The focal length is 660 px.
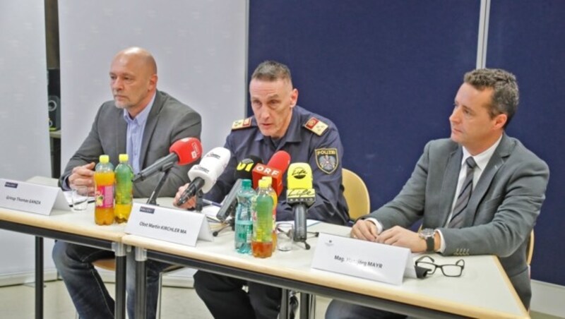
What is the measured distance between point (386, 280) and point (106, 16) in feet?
8.84

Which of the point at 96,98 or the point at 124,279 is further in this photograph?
the point at 96,98

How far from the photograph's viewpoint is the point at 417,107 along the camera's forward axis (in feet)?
13.5

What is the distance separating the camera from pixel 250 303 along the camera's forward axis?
2855 mm

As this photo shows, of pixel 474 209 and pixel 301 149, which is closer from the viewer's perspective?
pixel 474 209

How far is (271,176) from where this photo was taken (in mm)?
2379

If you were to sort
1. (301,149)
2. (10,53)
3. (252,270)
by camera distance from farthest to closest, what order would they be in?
1. (10,53)
2. (301,149)
3. (252,270)

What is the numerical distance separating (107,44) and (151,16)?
1.02ft

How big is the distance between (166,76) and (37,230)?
5.54 ft

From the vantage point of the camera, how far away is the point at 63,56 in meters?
3.94

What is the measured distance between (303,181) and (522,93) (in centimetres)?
211

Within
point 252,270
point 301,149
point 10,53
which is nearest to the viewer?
point 252,270

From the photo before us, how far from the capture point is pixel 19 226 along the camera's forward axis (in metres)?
2.62

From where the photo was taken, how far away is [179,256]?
229 cm

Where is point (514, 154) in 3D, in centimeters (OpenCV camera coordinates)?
(85, -2, 243)

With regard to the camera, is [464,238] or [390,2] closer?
[464,238]

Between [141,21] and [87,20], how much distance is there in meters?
0.32

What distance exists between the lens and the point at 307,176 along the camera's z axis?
230cm

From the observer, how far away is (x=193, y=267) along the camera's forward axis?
2.28 metres

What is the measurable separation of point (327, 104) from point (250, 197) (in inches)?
87.5

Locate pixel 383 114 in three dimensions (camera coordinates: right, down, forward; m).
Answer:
(0.64, -0.29, 4.22)

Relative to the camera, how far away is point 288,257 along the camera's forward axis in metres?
2.20

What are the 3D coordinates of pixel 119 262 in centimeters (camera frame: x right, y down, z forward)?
(-60, 38, 245)
